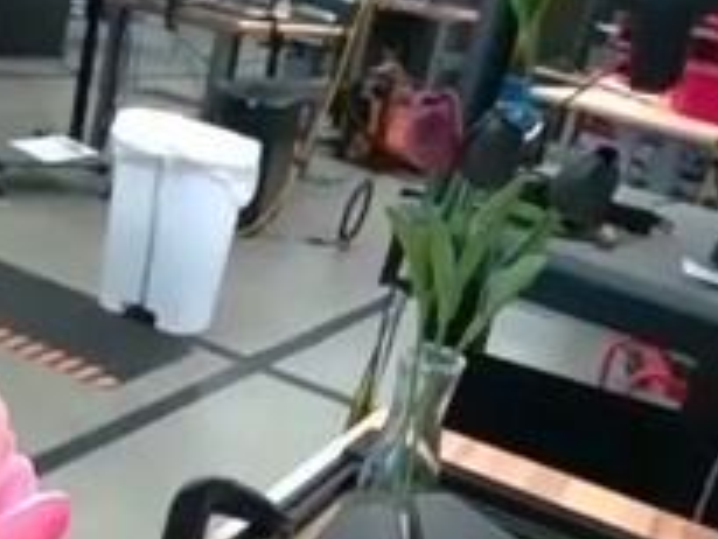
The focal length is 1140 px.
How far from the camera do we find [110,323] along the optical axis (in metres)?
3.399

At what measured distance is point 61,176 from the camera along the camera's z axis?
481.1cm

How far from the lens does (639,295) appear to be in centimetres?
111.7

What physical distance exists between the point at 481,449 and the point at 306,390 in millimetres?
2335

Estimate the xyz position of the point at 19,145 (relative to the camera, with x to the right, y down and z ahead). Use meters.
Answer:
(-1.415, -0.511, 4.689)

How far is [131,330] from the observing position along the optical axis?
3405 millimetres

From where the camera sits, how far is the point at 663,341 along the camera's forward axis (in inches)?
44.06

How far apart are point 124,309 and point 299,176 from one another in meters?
2.040

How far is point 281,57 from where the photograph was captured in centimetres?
556.1

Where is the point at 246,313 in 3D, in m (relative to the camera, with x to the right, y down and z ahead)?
(-0.380, 0.151, 3.793)

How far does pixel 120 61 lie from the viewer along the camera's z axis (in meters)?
5.057

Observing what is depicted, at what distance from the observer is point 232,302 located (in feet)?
12.604

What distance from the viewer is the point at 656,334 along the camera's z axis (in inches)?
44.12

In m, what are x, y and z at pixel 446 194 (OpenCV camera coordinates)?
(0.050, -0.043, 0.672)

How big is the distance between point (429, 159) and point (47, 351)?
2.608m
